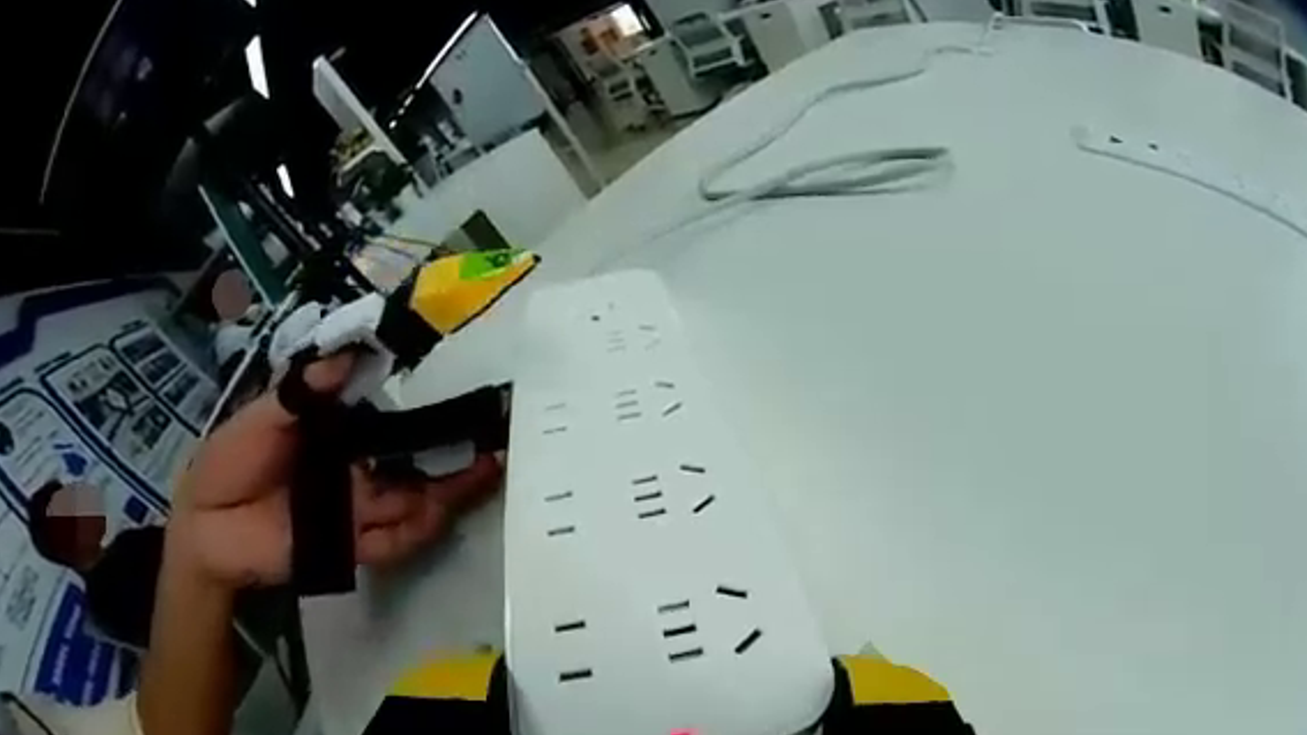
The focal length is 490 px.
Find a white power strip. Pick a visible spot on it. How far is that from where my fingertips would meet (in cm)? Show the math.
Where the fingertips would meet: pixel (709, 639), depth: about 12.8 cm
White power strip: pixel (667, 657), depth: about 10.1 cm
Ahead = object depth - fingertip depth = 10.1 - 12.8 = -2.7 cm
Right of the fingertips: about -1.2 cm
Down from the fingertips: about -0.7 cm
Distance = sqrt(ahead^2 + right^2 + down^2) = sqrt((-2.7)^2 + (-1.2)^2 + (-0.7)^2) = 3.0 cm
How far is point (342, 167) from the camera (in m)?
2.165
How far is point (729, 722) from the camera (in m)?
0.090
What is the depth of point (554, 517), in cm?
13.5
